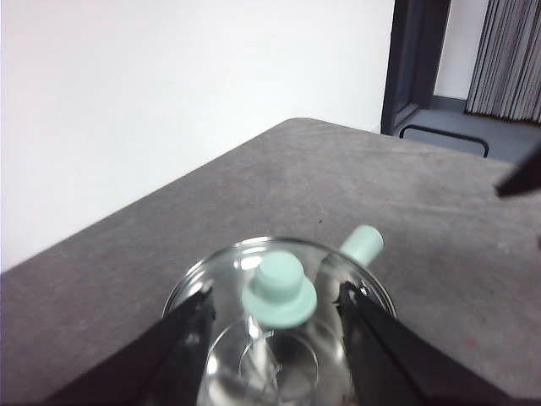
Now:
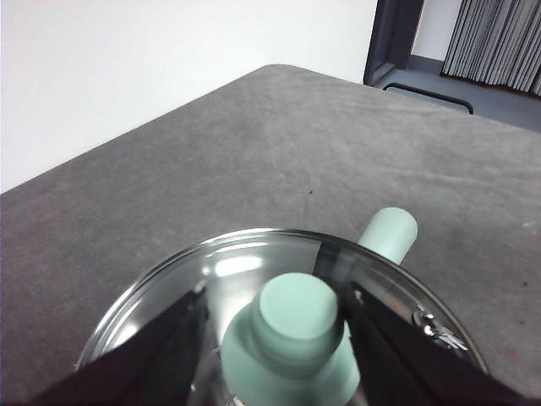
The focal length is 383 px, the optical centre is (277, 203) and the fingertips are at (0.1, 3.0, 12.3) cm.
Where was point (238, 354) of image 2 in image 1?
[251, 295]
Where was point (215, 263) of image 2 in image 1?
[241, 260]
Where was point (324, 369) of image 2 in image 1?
[295, 300]
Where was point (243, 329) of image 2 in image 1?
[253, 284]
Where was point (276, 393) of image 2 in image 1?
[270, 311]
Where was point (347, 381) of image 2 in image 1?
[308, 307]
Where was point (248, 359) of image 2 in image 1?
[256, 296]
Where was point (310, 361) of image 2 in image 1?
[286, 292]
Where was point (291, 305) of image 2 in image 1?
[277, 267]
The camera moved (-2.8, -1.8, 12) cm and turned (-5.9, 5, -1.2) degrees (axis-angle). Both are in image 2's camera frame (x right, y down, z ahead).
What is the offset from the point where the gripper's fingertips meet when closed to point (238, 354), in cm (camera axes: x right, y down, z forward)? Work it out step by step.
Match in image 1: (251, 295)
Lens distortion: small
Corrected for the turn = (251, 295) rotated by (5.9, -5, 1.2) degrees = (216, 254)
Shift in y = 254 - 354 = -100 px
Pixels from centre = 254 - 203 = 51 px
Depth = (focal length * move down - pixels from centre * move ahead) / shift = (383 * (-1.8) - 51 * 12) / (-100) = (-689.4 - 612) / (-100) = -1301.4 / (-100) = 13.0 cm
Right of the camera = (x - centre x) * depth / focal length = (238 - 277) * 13.0 / 383 = -1.3 cm
Down from the camera = (y - centre y) * depth / focal length = (354 - 203) * 13.0 / 383 = 5.1 cm
Offset = (right, down, depth) - fingertips = (-1.3, 5.1, 13.0) - (0.1, 3.0, 12.3) = (-1.4, 2.1, 0.7) cm
If I closed now, would that point be between the fingertips? no
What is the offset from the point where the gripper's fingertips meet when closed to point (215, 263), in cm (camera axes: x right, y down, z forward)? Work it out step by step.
Match in image 1: (241, 260)
Lens distortion: small
Corrected for the turn = (241, 260) rotated by (5.9, -5, 1.2) degrees = (207, 219)
Shift in y = 219 - 263 = -44 px
Pixels from centre = 219 - 203 = 16 px
Depth = (focal length * move down - pixels from centre * move ahead) / shift = (383 * (-1.8) - 16 * 12) / (-44) = (-689.4 - 192) / (-44) = -881.4 / (-44) = 20.0 cm
Right of the camera = (x - centre x) * depth / focal length = (215 - 277) * 20.0 / 383 = -3.2 cm
Down from the camera = (y - centre y) * depth / focal length = (263 - 203) * 20.0 / 383 = 3.1 cm
Offset = (right, down, depth) - fingertips = (-3.2, 3.1, 20.0) - (0.1, 3.0, 12.3) = (-3.3, 0.1, 7.7) cm
If I closed now, would that point be between the fingertips? no
